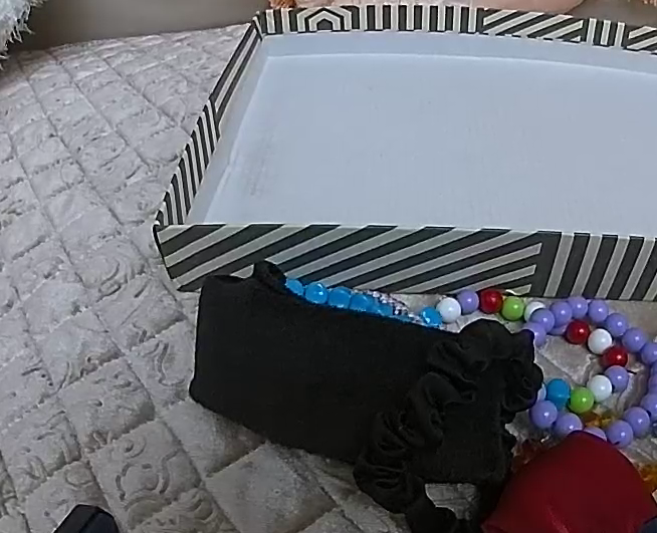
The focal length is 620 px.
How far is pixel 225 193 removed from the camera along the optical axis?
304 mm

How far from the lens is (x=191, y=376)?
225mm

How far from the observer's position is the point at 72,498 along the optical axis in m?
0.19

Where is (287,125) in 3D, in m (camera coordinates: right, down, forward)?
(-0.024, -0.080, 0.345)

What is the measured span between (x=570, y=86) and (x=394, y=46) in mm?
118

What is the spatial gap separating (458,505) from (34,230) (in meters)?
0.26

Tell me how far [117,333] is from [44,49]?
452 millimetres

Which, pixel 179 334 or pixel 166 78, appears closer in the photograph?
pixel 179 334

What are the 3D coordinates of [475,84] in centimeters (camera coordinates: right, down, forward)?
(8.9, -11.5, 36.8)

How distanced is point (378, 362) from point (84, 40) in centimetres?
53.6

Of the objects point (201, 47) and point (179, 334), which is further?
point (201, 47)

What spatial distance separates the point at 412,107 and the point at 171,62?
7.99 inches

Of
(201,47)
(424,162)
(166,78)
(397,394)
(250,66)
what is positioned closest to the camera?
(397,394)

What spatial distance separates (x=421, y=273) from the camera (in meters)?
0.24

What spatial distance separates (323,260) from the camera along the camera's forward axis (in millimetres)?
236

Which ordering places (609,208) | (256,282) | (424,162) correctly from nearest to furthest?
1. (256,282)
2. (609,208)
3. (424,162)

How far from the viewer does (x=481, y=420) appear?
0.16 meters

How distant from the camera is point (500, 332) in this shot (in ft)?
0.54

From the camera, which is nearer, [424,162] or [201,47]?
[424,162]

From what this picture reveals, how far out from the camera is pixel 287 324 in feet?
0.60

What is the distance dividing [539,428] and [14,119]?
1.344ft

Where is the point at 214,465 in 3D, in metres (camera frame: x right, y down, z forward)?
(-0.039, 0.065, 0.197)

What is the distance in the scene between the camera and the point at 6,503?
188 millimetres
